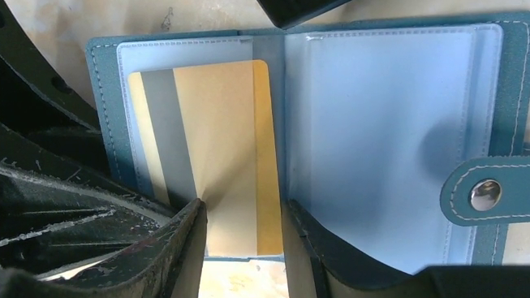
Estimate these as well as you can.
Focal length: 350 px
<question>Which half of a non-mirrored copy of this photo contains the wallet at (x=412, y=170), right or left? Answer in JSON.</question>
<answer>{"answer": "right"}</answer>
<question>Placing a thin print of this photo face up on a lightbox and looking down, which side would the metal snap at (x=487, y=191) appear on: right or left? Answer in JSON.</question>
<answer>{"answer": "right"}</answer>
